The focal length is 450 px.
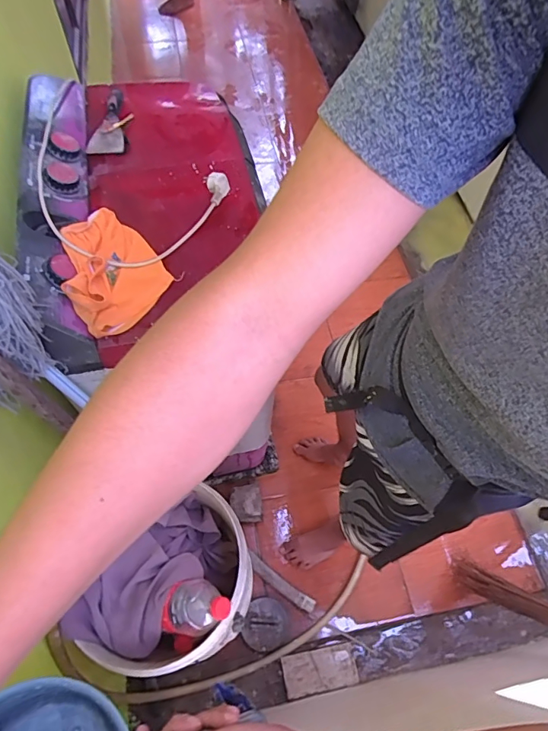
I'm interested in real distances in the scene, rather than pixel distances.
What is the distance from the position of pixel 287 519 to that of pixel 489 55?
1381 millimetres

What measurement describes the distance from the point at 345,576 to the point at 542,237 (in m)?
1.302

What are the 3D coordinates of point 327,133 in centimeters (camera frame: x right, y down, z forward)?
(2.5, -10.9, 21.4)

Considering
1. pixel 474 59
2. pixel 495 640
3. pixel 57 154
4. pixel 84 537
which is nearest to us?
pixel 474 59

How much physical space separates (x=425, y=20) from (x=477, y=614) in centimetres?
152.1

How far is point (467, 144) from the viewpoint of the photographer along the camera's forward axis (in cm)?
20.6

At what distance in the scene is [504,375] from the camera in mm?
315

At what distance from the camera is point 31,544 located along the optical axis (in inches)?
8.41

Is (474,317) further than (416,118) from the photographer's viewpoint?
Yes

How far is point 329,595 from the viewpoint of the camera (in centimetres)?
131.3

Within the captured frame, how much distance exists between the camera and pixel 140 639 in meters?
0.766

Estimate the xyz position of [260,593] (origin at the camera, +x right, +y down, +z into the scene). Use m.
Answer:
(-0.038, 0.646, 1.288)

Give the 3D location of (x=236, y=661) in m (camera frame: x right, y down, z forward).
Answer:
(-0.100, 0.788, 1.212)

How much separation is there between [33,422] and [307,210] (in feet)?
2.199

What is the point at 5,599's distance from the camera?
8.19 inches

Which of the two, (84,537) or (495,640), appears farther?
(495,640)

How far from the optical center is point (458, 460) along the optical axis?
423 millimetres

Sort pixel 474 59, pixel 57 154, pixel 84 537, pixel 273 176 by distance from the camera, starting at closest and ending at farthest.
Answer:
1. pixel 474 59
2. pixel 84 537
3. pixel 57 154
4. pixel 273 176

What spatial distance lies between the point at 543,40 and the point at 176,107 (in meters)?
0.979

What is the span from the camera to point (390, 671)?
1228 millimetres

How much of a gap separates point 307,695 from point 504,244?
1.326 meters

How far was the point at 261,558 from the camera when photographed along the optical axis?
1381 millimetres

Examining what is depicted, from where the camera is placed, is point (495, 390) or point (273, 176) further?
point (273, 176)
